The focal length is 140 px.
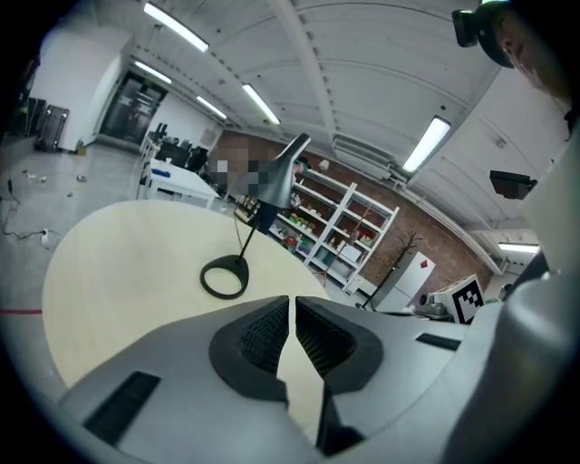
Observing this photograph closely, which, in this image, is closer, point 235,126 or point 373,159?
point 373,159

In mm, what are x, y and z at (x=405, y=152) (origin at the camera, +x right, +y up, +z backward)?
(2053, 1396, -1806)

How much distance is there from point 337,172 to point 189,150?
4091 millimetres

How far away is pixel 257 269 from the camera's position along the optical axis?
529 millimetres

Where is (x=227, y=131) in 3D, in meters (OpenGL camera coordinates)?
(-2.619, 4.165, -4.707)

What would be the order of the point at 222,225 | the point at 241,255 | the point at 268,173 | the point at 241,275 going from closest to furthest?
1. the point at 268,173
2. the point at 241,275
3. the point at 241,255
4. the point at 222,225

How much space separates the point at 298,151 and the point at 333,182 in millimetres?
2742

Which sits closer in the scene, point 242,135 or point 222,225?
point 222,225

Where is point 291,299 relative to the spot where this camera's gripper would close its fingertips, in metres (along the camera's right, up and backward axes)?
(-0.004, -0.195, -0.352)

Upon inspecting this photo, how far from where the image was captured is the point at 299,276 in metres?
0.657

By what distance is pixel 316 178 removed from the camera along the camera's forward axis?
10.526ft

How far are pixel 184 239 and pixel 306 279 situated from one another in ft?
1.864

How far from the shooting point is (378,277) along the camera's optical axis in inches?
111.45

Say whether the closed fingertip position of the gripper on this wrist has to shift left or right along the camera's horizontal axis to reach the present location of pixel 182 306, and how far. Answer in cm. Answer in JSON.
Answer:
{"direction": "left", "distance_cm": 24.3}

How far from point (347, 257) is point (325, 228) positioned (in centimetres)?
73.0

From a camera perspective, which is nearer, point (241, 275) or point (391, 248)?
point (241, 275)

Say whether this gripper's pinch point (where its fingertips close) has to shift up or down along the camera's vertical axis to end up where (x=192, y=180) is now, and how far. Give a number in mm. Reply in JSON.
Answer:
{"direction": "up", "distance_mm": 553}

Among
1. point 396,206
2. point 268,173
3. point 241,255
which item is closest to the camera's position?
point 268,173

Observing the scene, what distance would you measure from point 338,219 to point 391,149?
6.074 feet

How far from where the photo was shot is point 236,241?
63.4 centimetres

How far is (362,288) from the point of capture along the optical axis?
2.917 metres

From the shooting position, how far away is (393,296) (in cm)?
216.1

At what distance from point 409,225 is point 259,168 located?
3.617 meters

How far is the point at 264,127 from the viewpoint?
13.462ft

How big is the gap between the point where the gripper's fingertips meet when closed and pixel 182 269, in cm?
37.4

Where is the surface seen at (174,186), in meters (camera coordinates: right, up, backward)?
(-0.890, 0.343, -0.837)

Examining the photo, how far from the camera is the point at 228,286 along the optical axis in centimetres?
35.8
